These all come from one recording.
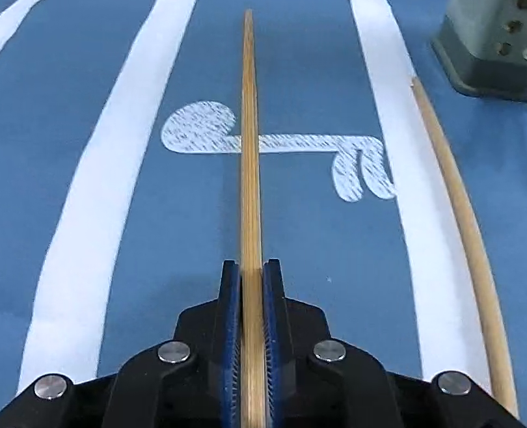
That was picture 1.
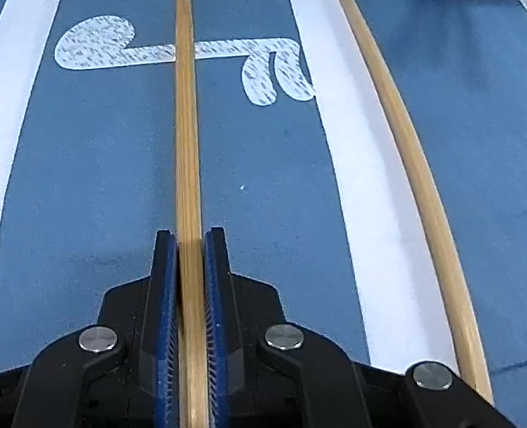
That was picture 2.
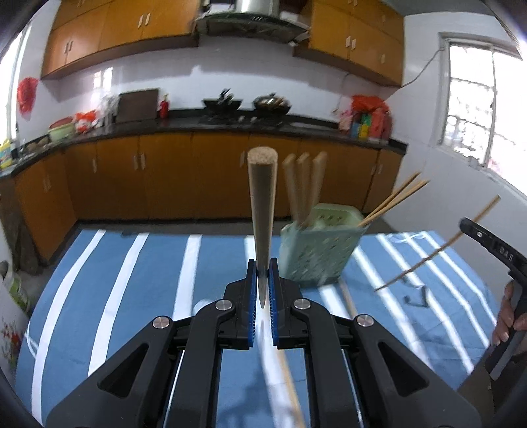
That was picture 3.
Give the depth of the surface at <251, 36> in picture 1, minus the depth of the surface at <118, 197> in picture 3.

-106.3 centimetres

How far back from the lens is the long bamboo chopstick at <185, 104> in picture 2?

15.2 centimetres

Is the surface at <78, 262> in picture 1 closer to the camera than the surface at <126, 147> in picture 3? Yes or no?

yes

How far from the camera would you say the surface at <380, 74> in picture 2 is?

17.0 centimetres

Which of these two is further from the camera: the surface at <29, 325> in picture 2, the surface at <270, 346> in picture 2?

the surface at <29, 325> in picture 2

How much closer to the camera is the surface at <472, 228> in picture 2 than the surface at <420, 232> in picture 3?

45.8 centimetres

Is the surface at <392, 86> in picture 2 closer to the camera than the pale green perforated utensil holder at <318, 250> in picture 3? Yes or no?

yes

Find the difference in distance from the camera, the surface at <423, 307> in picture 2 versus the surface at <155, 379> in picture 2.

5.7 centimetres

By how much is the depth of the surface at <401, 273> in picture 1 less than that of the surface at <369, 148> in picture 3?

138.6 centimetres

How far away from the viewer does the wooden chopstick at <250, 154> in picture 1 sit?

15.6 centimetres

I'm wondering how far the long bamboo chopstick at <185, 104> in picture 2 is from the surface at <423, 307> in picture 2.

9.8 centimetres

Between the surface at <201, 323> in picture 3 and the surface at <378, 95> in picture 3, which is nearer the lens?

the surface at <201, 323> in picture 3

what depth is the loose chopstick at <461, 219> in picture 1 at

14.6 centimetres

